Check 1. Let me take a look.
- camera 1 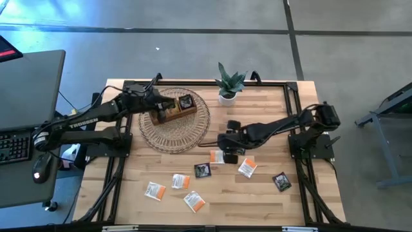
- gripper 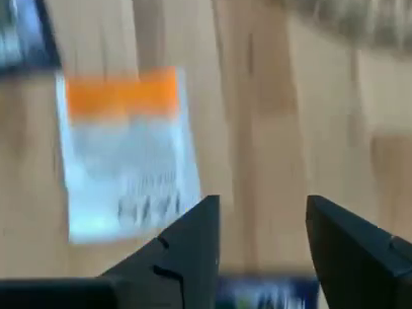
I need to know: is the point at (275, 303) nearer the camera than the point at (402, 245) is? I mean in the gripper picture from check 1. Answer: no
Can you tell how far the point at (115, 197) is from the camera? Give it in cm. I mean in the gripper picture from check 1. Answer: 16.8
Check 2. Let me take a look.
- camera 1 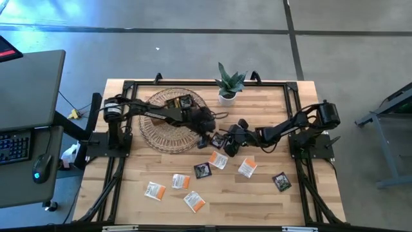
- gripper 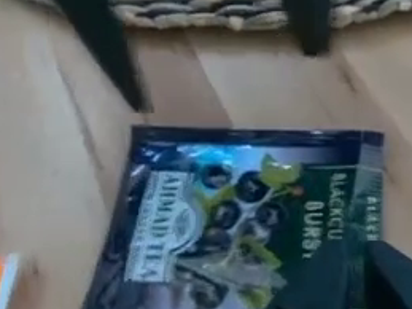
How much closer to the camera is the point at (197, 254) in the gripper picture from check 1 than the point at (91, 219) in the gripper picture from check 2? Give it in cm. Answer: 8.3
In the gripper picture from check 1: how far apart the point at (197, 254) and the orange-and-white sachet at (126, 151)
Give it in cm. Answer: 11.0
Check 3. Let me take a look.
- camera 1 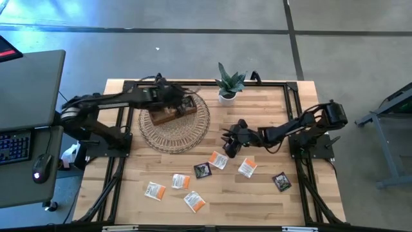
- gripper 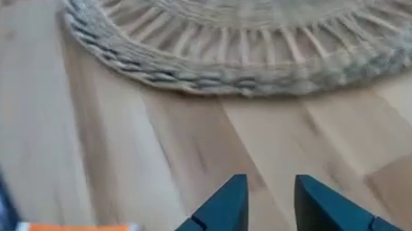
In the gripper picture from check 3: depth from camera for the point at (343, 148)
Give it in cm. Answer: 17.5
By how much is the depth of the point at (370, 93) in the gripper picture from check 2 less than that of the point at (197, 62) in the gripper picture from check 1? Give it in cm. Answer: 2.5
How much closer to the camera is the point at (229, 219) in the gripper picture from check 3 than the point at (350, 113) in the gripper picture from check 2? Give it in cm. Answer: 8.0
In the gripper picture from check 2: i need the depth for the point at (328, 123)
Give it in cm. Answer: 15.3
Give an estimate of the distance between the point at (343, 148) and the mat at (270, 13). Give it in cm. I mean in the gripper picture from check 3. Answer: 12.3
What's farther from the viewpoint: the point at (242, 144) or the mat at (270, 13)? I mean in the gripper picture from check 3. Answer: mat at (270, 13)
